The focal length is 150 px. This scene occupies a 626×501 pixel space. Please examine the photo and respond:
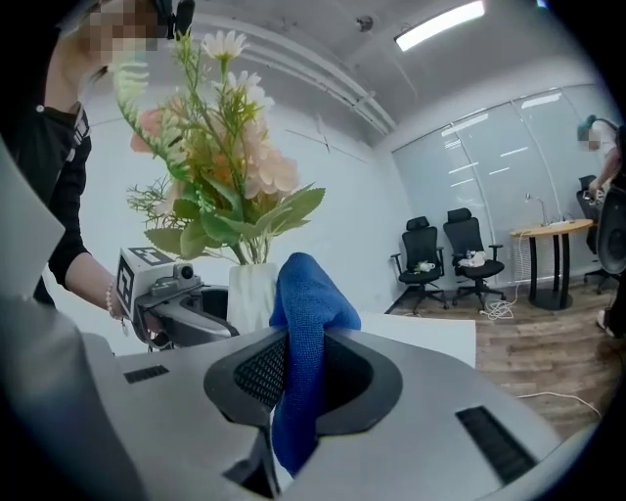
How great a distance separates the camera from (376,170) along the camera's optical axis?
2.066 m

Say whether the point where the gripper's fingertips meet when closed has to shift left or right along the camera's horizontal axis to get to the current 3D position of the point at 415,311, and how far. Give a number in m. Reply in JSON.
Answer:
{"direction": "right", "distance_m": 1.243}

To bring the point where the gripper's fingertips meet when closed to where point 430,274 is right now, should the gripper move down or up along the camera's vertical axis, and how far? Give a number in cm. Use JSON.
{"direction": "down", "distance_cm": 21.7}

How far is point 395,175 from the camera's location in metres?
2.036

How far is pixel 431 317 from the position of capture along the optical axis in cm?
128.8

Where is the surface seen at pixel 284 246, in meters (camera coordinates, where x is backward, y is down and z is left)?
(-0.967, -0.037, 0.179)

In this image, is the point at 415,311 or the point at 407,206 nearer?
the point at 415,311

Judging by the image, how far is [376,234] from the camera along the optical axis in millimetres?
1695

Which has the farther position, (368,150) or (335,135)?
(368,150)

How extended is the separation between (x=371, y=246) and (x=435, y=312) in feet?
3.639

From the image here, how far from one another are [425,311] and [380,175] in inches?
82.19

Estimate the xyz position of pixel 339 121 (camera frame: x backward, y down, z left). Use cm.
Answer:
(-175.5, -192.5, -42.5)

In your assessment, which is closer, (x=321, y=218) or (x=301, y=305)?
(x=301, y=305)

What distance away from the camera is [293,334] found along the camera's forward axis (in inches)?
2.93

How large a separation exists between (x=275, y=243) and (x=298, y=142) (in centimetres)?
100.7

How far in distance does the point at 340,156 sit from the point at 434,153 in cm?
146.9

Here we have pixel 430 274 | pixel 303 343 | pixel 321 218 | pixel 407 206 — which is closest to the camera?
pixel 303 343

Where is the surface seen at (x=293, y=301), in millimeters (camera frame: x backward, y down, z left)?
(-84, 30, 10)

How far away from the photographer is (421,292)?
1625 mm

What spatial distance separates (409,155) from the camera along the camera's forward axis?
71.53 inches

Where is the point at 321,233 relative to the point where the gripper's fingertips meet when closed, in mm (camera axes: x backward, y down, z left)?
(-1073, -201, -88)

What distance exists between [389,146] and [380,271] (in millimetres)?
2080

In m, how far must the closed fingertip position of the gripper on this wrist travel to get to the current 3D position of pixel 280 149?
1.322

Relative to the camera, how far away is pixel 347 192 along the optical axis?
4.900ft

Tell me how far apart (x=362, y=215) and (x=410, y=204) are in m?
1.101

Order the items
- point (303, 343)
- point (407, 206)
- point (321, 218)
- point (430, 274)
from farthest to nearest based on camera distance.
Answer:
point (407, 206) > point (430, 274) > point (321, 218) > point (303, 343)

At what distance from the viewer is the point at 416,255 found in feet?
6.035
